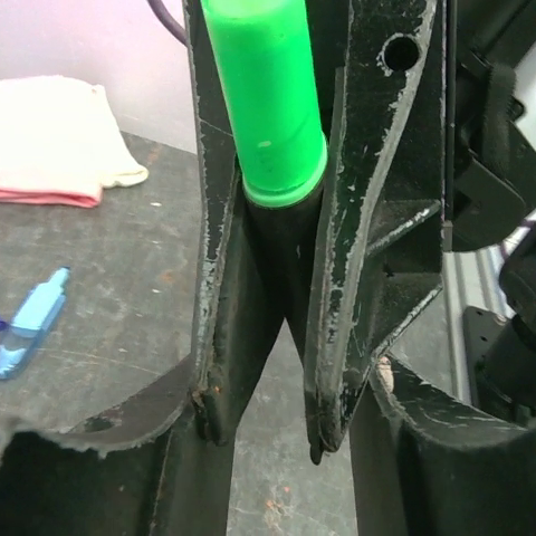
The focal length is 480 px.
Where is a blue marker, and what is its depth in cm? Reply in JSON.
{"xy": [36, 315], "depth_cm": 34.5}
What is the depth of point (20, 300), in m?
0.37
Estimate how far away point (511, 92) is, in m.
0.21
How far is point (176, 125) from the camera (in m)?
0.66
